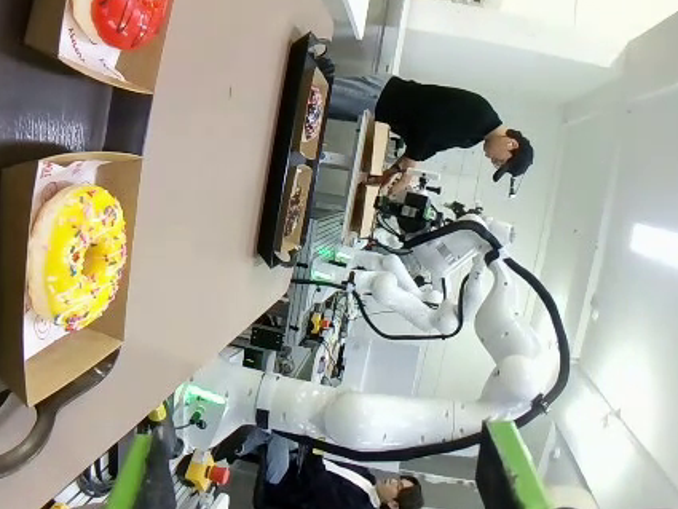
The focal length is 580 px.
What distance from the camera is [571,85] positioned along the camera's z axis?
3674 millimetres

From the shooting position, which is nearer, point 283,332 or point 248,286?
point 248,286

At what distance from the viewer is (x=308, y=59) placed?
88.1 centimetres

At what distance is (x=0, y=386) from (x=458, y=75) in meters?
4.089

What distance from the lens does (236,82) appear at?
655 mm

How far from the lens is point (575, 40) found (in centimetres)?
331.4

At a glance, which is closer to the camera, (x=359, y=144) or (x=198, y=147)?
(x=198, y=147)

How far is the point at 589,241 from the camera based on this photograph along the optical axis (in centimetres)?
335.7

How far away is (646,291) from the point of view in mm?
2526

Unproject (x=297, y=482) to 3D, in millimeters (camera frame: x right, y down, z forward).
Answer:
(-228, 1248, 2995)

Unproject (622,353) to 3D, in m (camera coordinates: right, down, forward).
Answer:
(1.436, 0.504, 2.660)

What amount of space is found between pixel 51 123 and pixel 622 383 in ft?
9.395

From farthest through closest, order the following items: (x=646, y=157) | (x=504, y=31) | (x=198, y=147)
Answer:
(x=504, y=31) → (x=646, y=157) → (x=198, y=147)

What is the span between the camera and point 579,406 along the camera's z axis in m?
2.957

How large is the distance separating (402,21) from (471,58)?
0.624 meters

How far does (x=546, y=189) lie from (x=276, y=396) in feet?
11.768

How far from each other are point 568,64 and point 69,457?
12.264 feet

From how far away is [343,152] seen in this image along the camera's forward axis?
8.493 feet

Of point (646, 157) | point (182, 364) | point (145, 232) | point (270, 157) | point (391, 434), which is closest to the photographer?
point (145, 232)

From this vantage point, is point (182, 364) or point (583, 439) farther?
point (583, 439)

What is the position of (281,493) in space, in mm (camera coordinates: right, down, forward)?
(-321, 1332, 3025)

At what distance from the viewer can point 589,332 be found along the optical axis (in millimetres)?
3147

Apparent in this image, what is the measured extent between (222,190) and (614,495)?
8.280 feet
